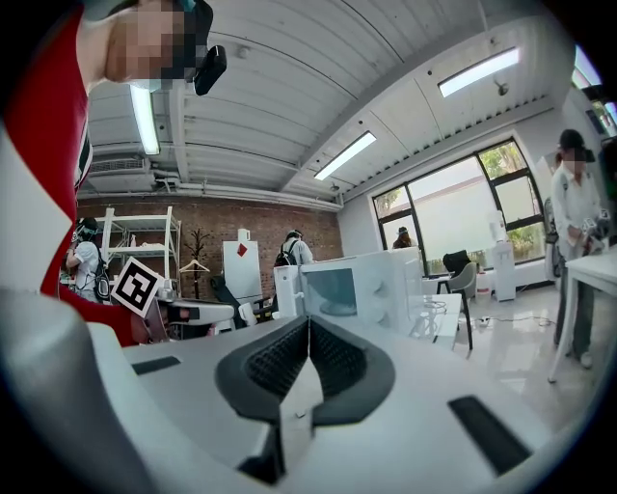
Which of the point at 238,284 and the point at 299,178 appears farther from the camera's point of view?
the point at 299,178

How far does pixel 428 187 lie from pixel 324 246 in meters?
2.74

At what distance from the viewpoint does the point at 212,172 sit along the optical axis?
7.299 ft

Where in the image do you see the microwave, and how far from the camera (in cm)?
(371, 286), 33.0 cm

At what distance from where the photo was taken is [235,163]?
85.48 inches

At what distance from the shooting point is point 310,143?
2.03m

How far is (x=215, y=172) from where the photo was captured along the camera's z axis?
2245 millimetres

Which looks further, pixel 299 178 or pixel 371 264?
pixel 299 178

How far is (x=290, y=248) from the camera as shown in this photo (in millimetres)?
1648

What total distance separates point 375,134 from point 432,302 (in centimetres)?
247.8

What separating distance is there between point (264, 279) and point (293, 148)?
7.847 feet

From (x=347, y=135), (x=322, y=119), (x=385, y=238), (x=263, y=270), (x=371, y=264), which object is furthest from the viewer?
(x=385, y=238)

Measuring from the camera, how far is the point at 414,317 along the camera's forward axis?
34.9cm

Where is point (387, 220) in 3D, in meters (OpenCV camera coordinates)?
(1.868, -0.576, 3.229)

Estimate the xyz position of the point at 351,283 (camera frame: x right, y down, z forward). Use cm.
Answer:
(13.1, 12.1, 43.5)

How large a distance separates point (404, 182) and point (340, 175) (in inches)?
58.17

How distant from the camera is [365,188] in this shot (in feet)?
10.80

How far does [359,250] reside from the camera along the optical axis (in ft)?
11.79
